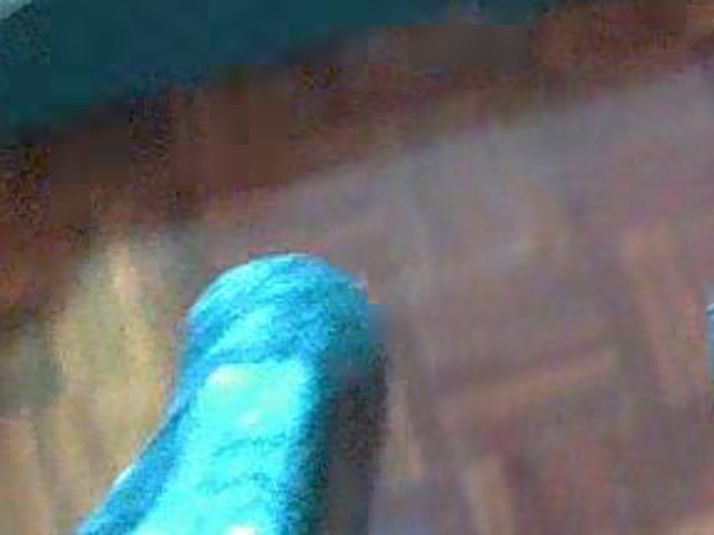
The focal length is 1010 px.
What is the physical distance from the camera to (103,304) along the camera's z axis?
781mm

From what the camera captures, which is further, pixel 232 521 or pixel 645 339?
pixel 645 339

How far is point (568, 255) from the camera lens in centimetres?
72.1

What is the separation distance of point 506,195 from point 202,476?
0.682m

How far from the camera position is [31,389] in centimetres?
78.0

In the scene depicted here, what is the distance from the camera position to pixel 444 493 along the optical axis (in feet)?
2.326

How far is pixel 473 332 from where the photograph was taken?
725 millimetres

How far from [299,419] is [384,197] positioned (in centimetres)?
68.5

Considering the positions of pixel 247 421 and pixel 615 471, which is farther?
pixel 615 471

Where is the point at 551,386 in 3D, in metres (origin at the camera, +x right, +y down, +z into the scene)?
(0.139, 0.086, 0.709)

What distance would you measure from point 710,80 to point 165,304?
0.442 metres

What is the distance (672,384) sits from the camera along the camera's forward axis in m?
0.695

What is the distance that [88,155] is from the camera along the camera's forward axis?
793mm

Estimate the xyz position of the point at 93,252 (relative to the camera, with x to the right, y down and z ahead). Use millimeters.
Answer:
(-192, -11, 787)

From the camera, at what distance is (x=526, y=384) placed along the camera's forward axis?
712 mm

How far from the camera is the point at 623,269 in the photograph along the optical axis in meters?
0.716

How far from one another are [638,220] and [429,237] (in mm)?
155

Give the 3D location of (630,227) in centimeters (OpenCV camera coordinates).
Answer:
(20.2, -2.9, 72.0)

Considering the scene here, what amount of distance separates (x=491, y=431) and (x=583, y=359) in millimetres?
84

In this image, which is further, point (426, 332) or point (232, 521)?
point (426, 332)

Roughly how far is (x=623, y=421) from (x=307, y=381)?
0.665m
